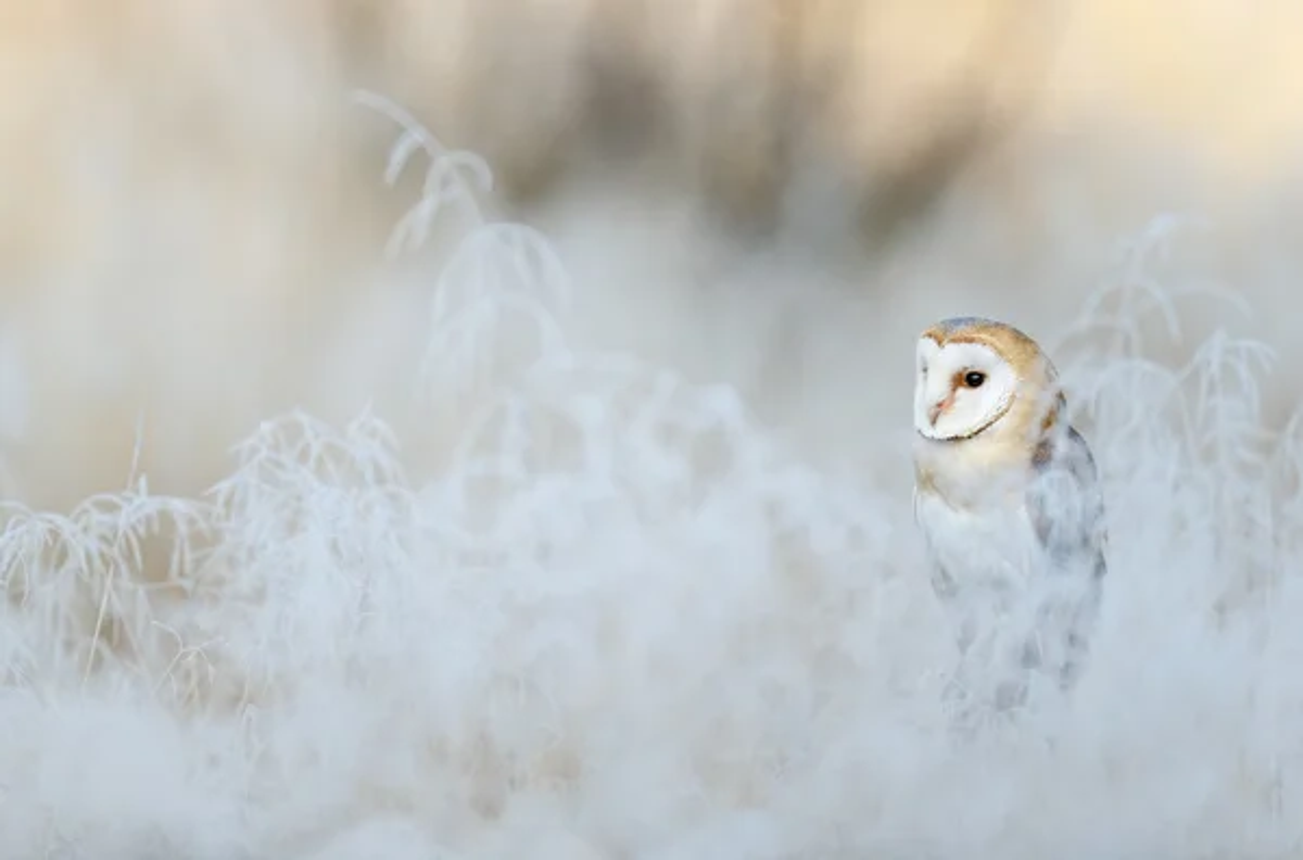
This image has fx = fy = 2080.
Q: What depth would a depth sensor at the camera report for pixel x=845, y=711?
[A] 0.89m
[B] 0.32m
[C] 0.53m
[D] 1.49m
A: D
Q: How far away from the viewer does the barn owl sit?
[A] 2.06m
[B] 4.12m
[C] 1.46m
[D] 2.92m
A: C
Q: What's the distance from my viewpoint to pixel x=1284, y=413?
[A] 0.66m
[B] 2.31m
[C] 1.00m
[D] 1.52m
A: D
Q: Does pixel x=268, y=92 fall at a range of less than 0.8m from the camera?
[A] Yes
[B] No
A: B
